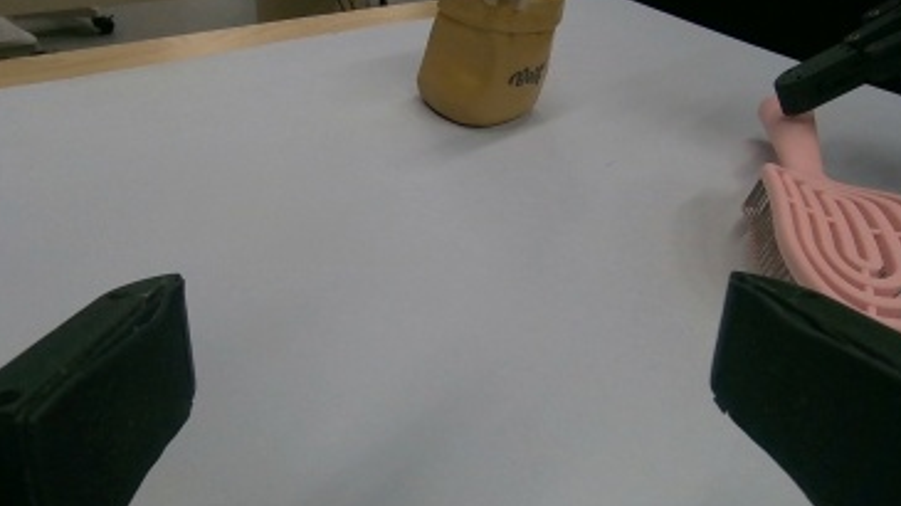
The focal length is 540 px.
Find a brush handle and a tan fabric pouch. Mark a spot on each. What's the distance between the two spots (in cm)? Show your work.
Brush handle: pixel (793, 136), depth ≈ 32.0 cm
Tan fabric pouch: pixel (485, 67), depth ≈ 31.5 cm
Gap in the image plane ≈ 19.1 cm
Depth gap = 32.0 - 31.5 = 0.5 cm
Distance = √(gap in the image plane² + depth gap²) = √(19.1² + 0.5²) = 19.1 cm
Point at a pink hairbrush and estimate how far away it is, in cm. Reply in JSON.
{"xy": [833, 228], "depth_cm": 23.9}
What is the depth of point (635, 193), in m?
0.305
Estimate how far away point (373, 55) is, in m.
0.414
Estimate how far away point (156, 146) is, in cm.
28.7
